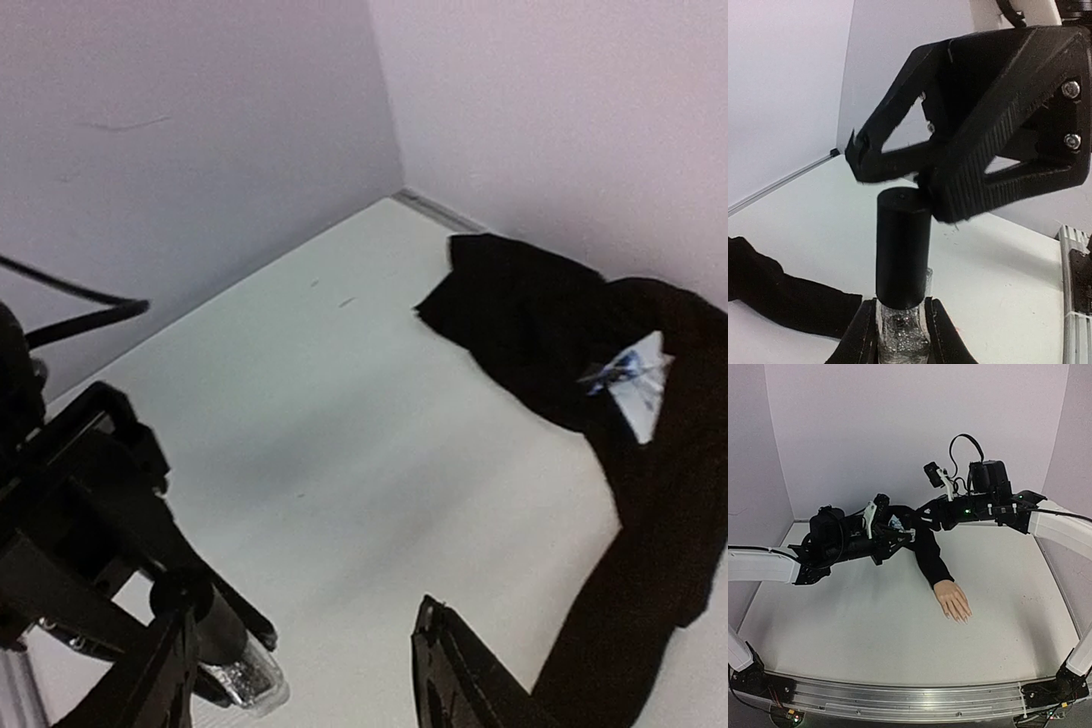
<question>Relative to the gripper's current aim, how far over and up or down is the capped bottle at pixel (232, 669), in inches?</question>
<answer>left 0.9 inches and down 1.5 inches</answer>
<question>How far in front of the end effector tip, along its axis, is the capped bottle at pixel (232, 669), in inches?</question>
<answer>roughly 0.5 inches</answer>
